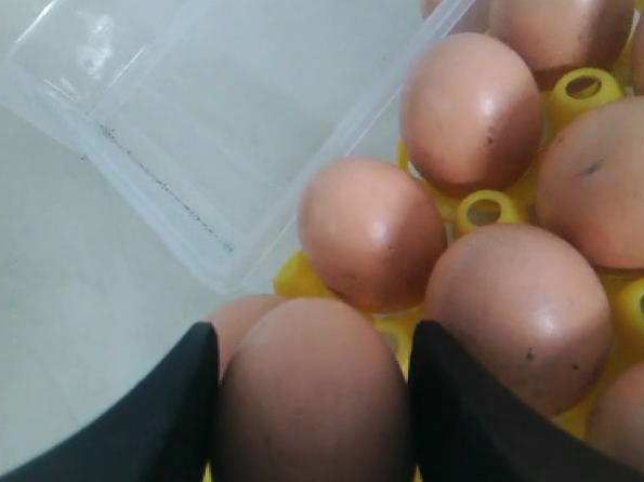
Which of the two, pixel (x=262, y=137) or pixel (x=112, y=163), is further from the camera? pixel (x=112, y=163)
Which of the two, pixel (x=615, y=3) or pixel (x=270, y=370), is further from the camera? pixel (x=615, y=3)
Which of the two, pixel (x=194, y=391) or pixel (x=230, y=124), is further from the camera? pixel (x=230, y=124)
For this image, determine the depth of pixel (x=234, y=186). roughly 27.7 centimeters
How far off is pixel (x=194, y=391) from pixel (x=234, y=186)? roughly 19.0 centimeters
